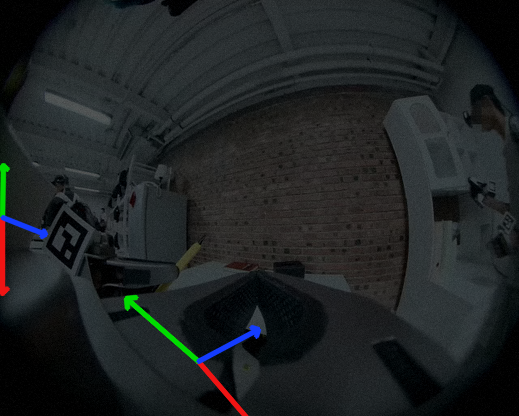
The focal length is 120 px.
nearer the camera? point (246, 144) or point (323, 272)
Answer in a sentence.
Point (323, 272) is nearer.
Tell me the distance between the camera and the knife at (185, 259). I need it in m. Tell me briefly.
0.175 metres from the camera.
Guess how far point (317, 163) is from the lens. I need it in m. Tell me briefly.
Around 0.897 metres.
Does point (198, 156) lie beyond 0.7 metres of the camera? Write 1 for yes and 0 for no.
1
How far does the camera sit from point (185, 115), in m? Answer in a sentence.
That's 1.331 metres.
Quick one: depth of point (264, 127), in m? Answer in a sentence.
The depth is 1.127 metres.
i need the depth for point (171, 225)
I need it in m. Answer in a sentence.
The camera is 1.139 metres from point (171, 225).
